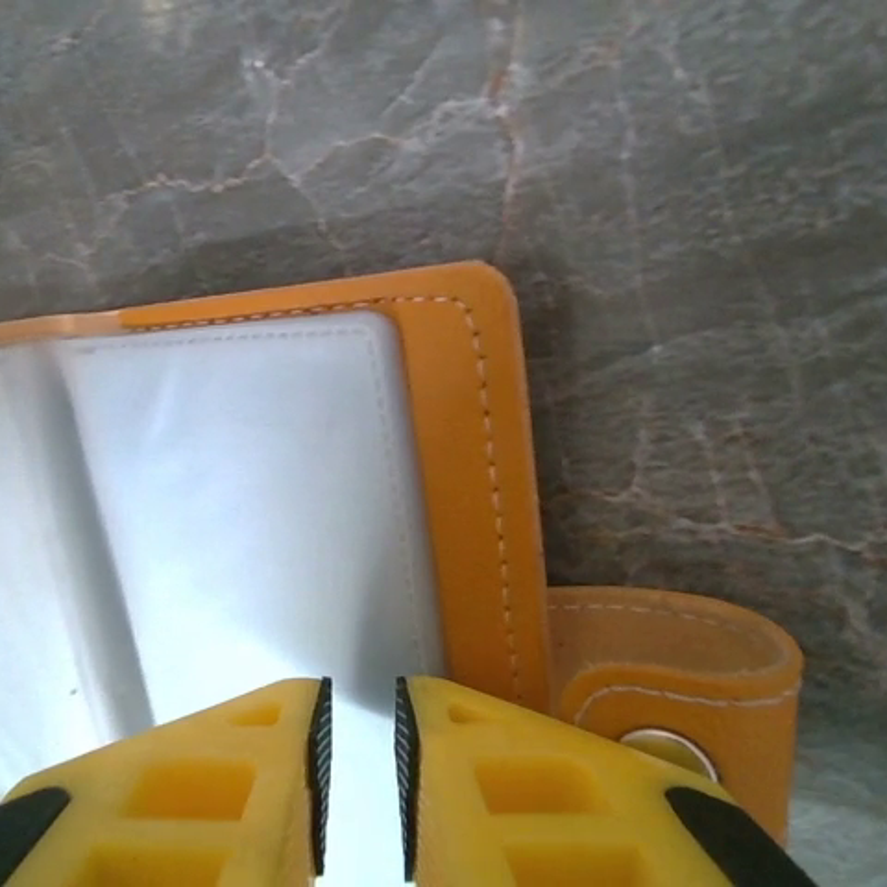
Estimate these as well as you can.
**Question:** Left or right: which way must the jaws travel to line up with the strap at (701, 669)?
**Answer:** right

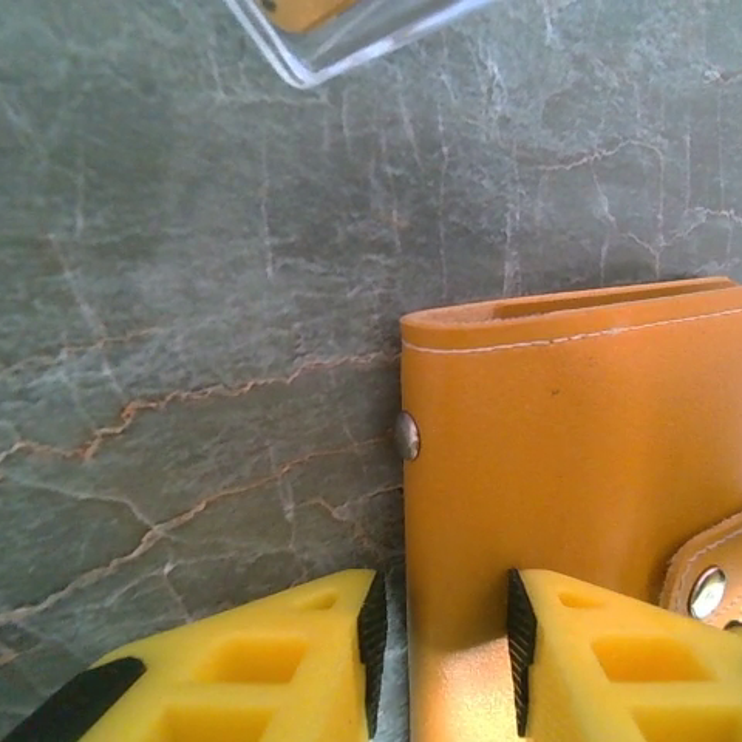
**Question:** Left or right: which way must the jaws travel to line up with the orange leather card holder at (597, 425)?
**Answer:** right

